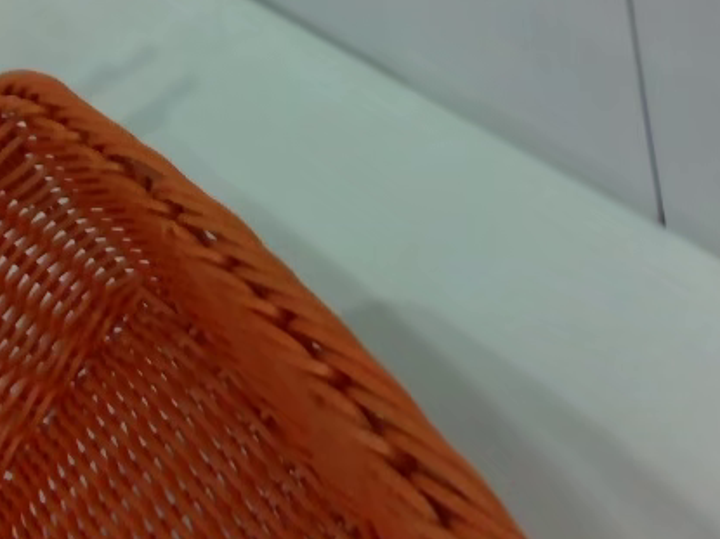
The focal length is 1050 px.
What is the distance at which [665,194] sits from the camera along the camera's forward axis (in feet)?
1.443

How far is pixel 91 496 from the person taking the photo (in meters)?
0.437

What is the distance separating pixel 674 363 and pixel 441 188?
15.0cm

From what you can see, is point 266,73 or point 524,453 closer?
point 524,453

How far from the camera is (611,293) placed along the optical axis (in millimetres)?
451

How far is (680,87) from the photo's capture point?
37.9cm

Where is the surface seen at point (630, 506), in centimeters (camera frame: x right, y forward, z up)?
(9.7, 38.9, -8.5)

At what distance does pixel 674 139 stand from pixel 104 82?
1.300ft

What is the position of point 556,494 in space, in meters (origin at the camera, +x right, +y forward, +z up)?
(0.073, 0.401, -0.084)

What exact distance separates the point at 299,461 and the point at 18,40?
457mm

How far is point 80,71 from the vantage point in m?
0.689

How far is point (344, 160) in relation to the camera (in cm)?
55.4

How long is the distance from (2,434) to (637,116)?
30.0cm

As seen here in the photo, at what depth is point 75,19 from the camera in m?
0.736

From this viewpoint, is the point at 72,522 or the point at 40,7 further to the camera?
the point at 40,7

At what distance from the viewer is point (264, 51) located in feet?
2.102

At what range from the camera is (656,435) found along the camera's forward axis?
404 mm

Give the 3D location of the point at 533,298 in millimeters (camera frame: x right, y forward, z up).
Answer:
(75, 461, -13)

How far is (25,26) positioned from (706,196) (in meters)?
0.525

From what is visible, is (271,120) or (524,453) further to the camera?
(271,120)

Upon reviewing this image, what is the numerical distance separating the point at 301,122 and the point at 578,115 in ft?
0.608
